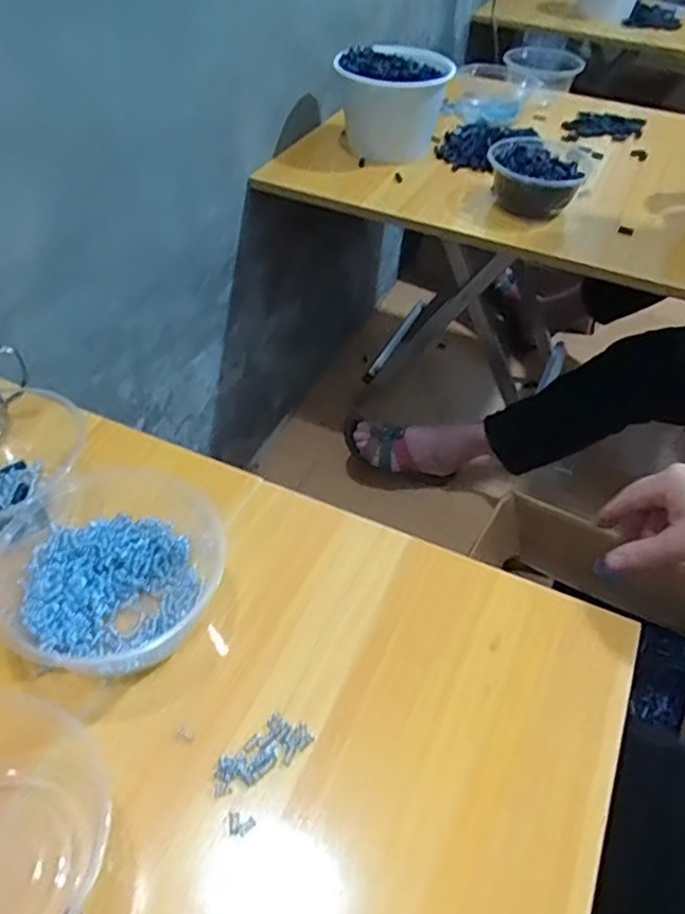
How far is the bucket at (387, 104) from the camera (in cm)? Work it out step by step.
Opposite edges: (333, 69), (456, 69)
Actual size ≈ 18.0 cm
Apparent size = 456 - 333 = 123 px
Focal length ≈ 670 px
Depth = focal length * actual size / apparent size = 670 * 18.0 / 123 = 98.0 cm
